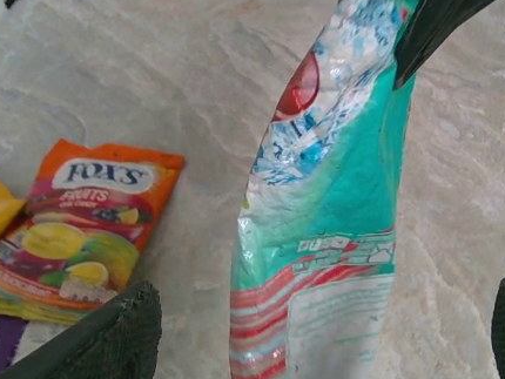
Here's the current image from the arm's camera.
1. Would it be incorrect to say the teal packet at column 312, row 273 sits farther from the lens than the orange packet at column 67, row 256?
yes
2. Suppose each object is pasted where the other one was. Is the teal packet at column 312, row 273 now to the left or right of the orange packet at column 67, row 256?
left
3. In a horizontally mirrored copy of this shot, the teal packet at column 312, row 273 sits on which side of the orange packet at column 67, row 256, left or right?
left
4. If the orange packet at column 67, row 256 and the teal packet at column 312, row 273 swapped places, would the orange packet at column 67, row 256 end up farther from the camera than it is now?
no
